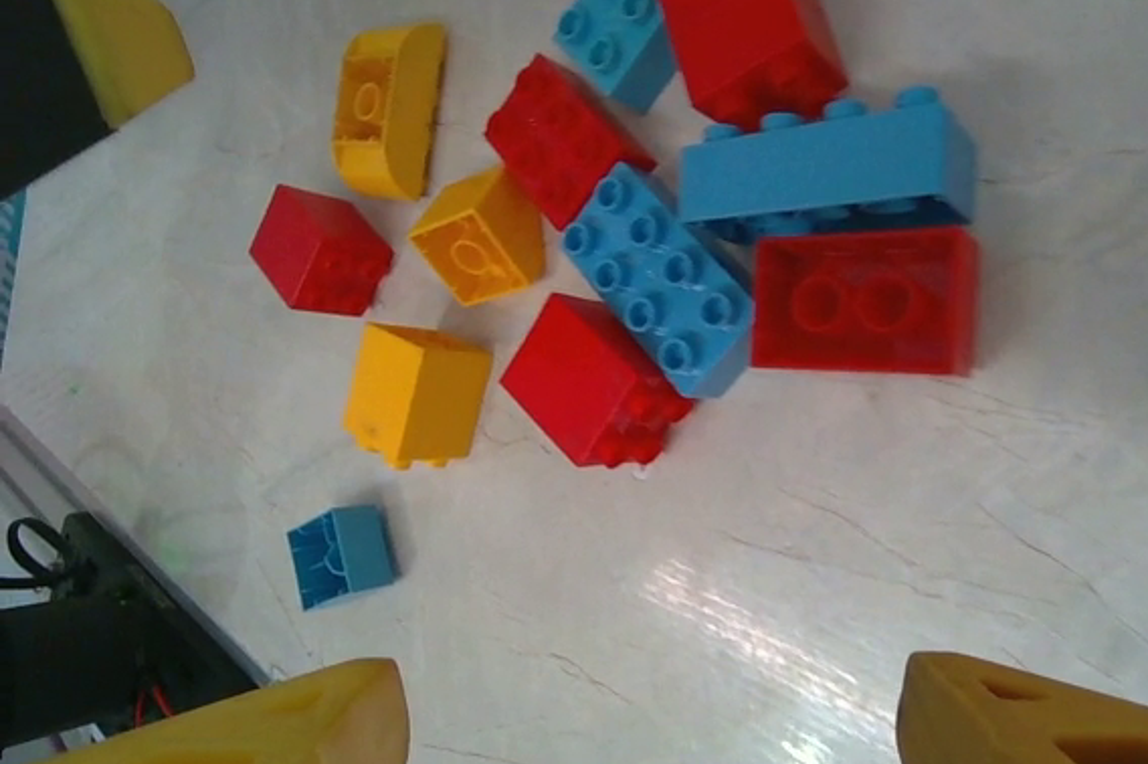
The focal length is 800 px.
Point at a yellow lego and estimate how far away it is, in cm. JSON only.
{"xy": [385, 126], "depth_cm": 27.5}
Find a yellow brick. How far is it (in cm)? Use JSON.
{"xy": [477, 235], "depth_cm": 25.2}
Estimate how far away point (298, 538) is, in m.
0.302
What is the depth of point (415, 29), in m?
0.277
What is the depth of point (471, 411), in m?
0.276
